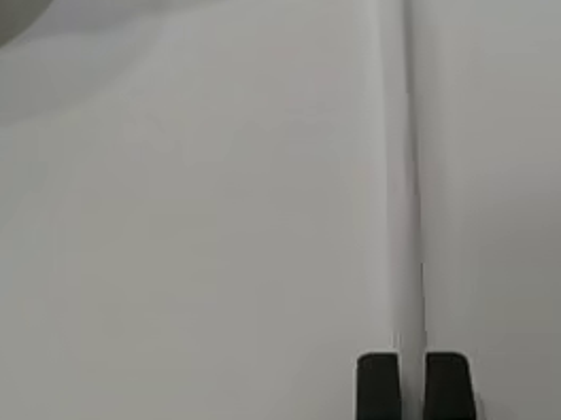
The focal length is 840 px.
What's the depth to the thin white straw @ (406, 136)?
That's 221 millimetres.
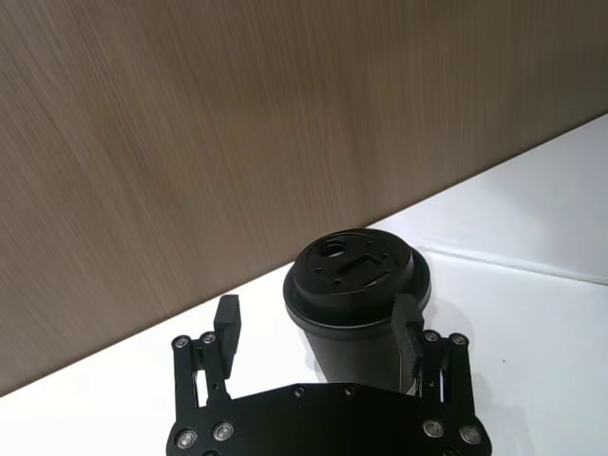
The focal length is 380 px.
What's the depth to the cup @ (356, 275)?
That's 196 millimetres.
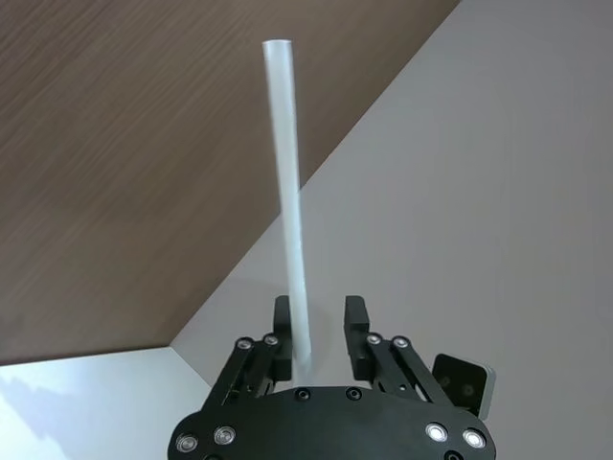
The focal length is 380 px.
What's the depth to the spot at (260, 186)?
That's 631 millimetres.
